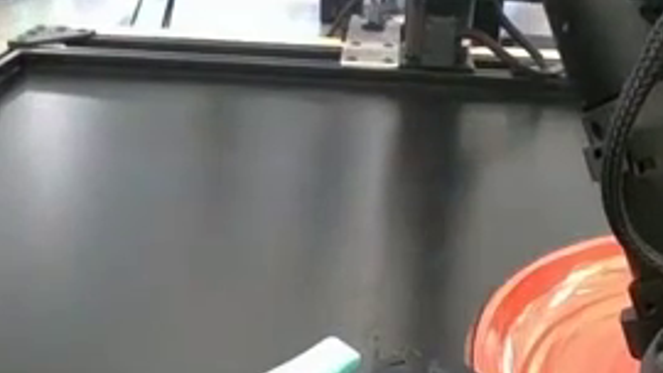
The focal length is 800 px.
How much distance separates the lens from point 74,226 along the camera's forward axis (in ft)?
1.477

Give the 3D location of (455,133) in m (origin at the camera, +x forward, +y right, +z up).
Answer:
(0.591, 0.092, 0.038)

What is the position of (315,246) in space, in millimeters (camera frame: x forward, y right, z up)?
(434, -8, -33)

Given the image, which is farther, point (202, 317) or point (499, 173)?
point (499, 173)

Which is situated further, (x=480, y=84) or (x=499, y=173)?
(x=480, y=84)

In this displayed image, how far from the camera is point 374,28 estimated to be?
76.5 cm

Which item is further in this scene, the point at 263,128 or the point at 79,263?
the point at 263,128

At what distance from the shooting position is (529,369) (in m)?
0.313

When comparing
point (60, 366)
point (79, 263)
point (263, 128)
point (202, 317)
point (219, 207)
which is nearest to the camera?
point (60, 366)

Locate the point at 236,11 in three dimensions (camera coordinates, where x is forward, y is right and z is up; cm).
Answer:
(350.1, -40.2, 74.2)

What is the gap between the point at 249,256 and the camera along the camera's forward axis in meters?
0.421

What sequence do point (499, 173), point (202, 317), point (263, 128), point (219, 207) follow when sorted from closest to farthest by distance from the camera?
1. point (202, 317)
2. point (219, 207)
3. point (499, 173)
4. point (263, 128)

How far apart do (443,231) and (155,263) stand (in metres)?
0.160

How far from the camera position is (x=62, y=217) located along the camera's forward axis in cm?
46.0

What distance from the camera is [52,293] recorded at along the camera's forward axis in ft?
1.266

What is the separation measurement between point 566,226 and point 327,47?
0.342 m

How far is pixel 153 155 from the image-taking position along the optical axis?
1.791 feet

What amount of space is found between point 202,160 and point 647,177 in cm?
37.2

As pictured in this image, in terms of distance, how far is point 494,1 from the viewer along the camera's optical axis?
68.1cm

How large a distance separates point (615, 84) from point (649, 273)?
5.2 cm

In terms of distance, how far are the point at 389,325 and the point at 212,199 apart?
164mm

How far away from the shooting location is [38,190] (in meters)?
0.493

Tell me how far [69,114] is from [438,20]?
12.14 inches
